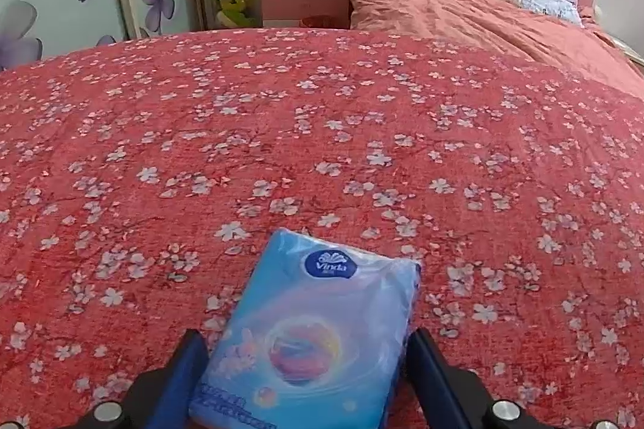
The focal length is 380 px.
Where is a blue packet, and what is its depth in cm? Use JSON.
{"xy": [297, 384], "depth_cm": 9.5}
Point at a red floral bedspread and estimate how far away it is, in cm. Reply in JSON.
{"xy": [33, 239], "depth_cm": 15.2}
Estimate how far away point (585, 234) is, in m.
0.159
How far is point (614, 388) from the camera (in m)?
0.109
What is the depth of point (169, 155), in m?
0.188
